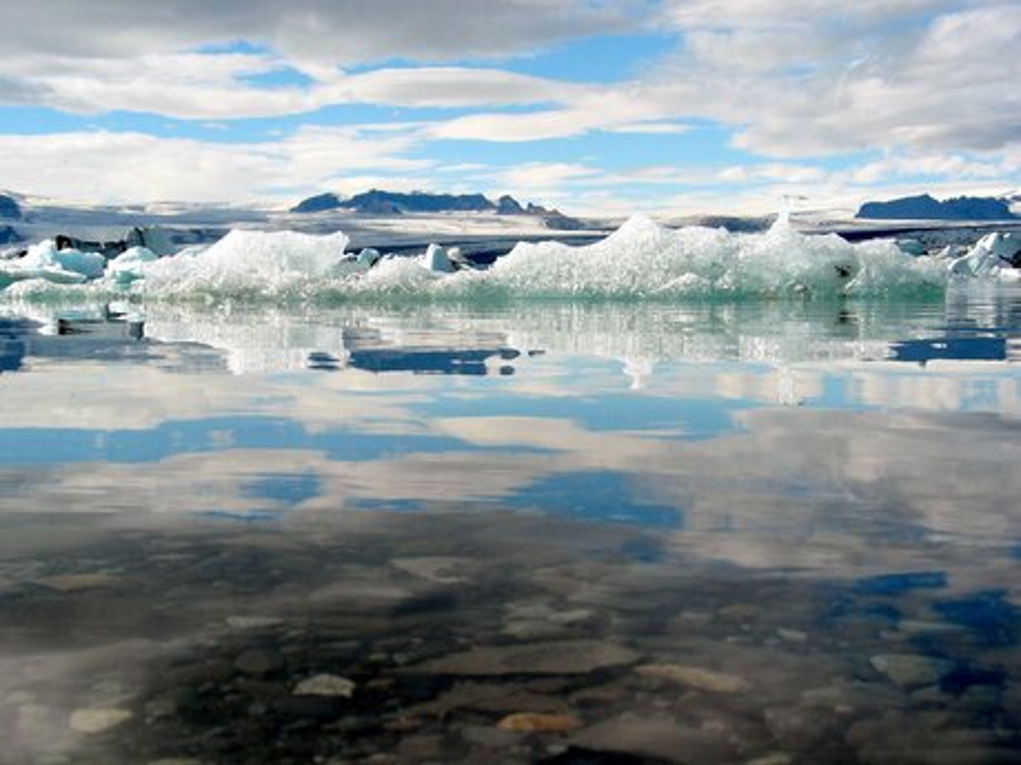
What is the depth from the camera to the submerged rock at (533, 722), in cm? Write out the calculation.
Edges: (498, 722), (580, 722)
Real span parallel to the image plane ≈ 13.5 cm
Span in the image = 580 − 498 = 82 px
Focal length ≈ 1170 px
Depth = focal length × real span / span in the image = 1170 × 13.5 / 82 = 192.6 cm
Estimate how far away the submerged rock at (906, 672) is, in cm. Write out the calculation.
Edges: (870, 661), (953, 665)
Real span parallel to the image plane ≈ 15.2 cm
Span in the image = √((953 − 870)² + (665 − 661)²) = 83 px
Depth = focal length × real span / span in the image = 1170 × 15.2 / 83 = 214.3 cm
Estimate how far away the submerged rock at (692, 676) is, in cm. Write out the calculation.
Edges: (638, 666), (747, 688)
Real span parallel to the image plane ≈ 19.9 cm
Span in the image = √((747 − 638)² + (688 − 666)²) = 111 px
Depth = focal length × real span / span in the image = 1170 × 19.9 / 111 = 209.8 cm
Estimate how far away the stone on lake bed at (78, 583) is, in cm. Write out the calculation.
Edges: (37, 584), (121, 581)
Real span parallel to the image plane ≈ 19.5 cm
Span in the image = √((121 − 37)² + (584 − 581)²) = 84 px
Depth = focal length × real span / span in the image = 1170 × 19.5 / 84 = 271.6 cm
